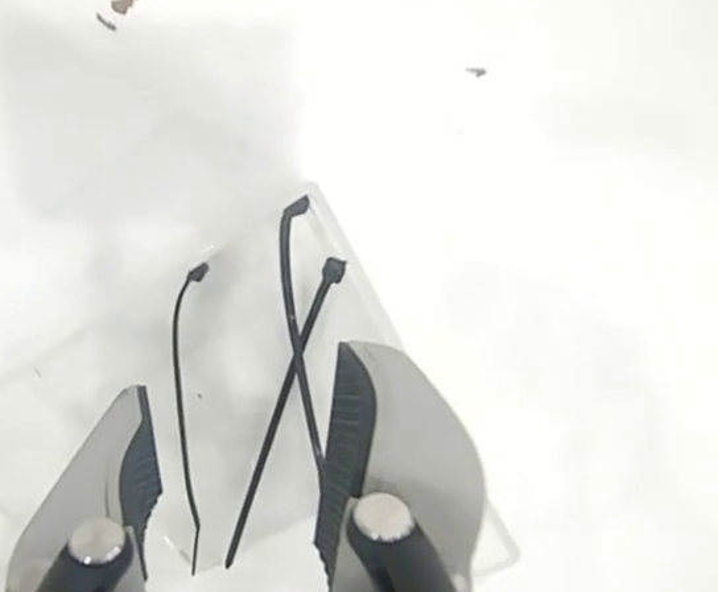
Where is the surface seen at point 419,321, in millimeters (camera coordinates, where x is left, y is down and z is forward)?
(-13, 8, 152)

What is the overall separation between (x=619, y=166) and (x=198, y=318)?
0.101 meters

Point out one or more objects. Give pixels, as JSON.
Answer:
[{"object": "clear tray", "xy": [240, 264]}]

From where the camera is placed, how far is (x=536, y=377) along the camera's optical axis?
0.527 feet

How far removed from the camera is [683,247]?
157mm

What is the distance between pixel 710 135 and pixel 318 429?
0.355 ft

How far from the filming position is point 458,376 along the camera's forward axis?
0.516 ft

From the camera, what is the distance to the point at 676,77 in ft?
0.483

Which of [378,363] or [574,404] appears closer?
[378,363]

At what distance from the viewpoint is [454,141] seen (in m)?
0.143

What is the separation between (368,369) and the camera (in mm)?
106

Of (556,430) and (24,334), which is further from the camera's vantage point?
(556,430)

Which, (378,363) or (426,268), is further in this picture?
(426,268)

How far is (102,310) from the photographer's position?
139mm

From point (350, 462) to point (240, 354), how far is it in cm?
6.0

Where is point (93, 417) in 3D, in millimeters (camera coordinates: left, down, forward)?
(72, 33, 145)

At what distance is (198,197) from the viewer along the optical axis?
13.6 cm

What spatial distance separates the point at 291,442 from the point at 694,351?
103mm
